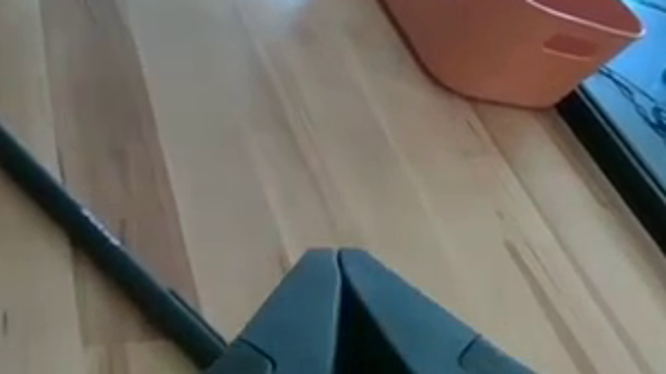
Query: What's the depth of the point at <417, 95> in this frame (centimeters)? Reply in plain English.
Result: The camera's distance to the point at <417, 95> comes out to 43 cm.
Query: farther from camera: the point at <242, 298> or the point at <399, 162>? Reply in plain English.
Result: Depth comparison of the point at <242, 298> and the point at <399, 162>: the farther is the point at <399, 162>.
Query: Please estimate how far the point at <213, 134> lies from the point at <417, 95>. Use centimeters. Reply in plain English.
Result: The vector from the point at <213, 134> to the point at <417, 95> has a length of 16 cm.
